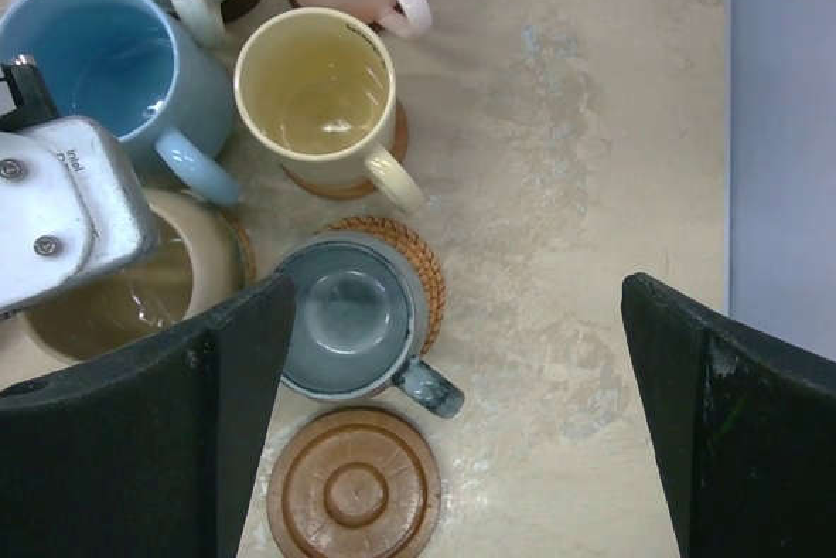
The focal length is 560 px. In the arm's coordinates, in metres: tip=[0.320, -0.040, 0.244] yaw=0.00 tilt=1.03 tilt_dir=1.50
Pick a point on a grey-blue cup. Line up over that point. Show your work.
Grey-blue cup: pixel (360, 330)
Going straight down, the gripper lands at: (429, 293)
Offset right in the image ≈ -0.042 m
Offset up in the image ≈ -0.023 m
Image right, in the arm's axes = (cos(yaw), sin(yaw)) = (cos(0.00), sin(0.00)) = (1.000, 0.000)
Image up, in the arm's axes = (-sin(yaw), cos(yaw)) = (0.000, 1.000)
Move = offset right · image right + offset up · image up = -0.042 · (1.000, 0.000) + (-0.023) · (0.000, 1.000) = (-0.042, -0.023) m
Target = tip + move = (0.320, -0.040) + (-0.042, -0.023) = (0.278, -0.063) m
Length of the move = √((-0.042)² + (-0.023)²) = 0.048 m
Lined up before the move (within 0.02 m)? 0.048 ≥ 0.02, so no
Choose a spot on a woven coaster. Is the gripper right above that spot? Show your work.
Woven coaster: pixel (357, 190)
Going straight down, the gripper lands at: (429, 293)
Offset right in the image ≈ -0.046 m
Offset up in the image ≈ 0.069 m
Image right, in the arm's axes = (cos(yaw), sin(yaw)) = (cos(0.00), sin(0.00)) = (1.000, 0.000)
Image up, in the arm's axes = (-sin(yaw), cos(yaw)) = (0.000, 1.000)
Move = offset right · image right + offset up · image up = -0.046 · (1.000, 0.000) + 0.069 · (0.000, 1.000) = (-0.046, 0.069) m
Target = tip + move = (0.320, -0.040) + (-0.046, 0.069) = (0.274, 0.029) m
Length of the move = √((-0.046)² + 0.069²) = 0.083 m
Lined up (within 0.02 m)? 0.083 ≥ 0.02, so no
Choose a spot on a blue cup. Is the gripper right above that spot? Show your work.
Blue cup: pixel (118, 63)
Going straight down, the gripper lands at: (429, 293)
Offset right in the image ≈ -0.199 m
Offset up in the image ≈ 0.147 m
Image right, in the arm's axes = (cos(yaw), sin(yaw)) = (cos(0.00), sin(0.00)) = (1.000, 0.000)
Image up, in the arm's axes = (-sin(yaw), cos(yaw)) = (0.000, 1.000)
Move = offset right · image right + offset up · image up = -0.199 · (1.000, 0.000) + 0.147 · (0.000, 1.000) = (-0.199, 0.147) m
Target = tip + move = (0.320, -0.040) + (-0.199, 0.147) = (0.121, 0.107) m
Length of the move = √((-0.199)² + 0.147²) = 0.247 m
Lined up (within 0.02 m)? 0.247 ≥ 0.02, so no
